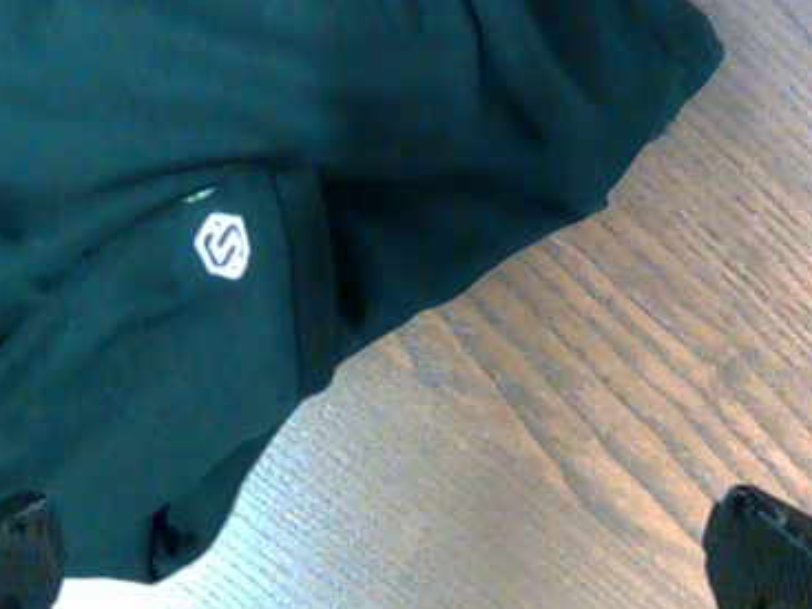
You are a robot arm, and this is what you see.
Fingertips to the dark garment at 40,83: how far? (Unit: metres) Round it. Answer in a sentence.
Measured from the fingertips, the dark garment at 40,83 is 0.20 metres away.
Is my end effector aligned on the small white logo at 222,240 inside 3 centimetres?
no
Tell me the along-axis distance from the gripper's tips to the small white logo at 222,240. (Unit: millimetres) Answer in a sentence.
The gripper's remaining advance to be level with the small white logo at 222,240 is 121 millimetres.
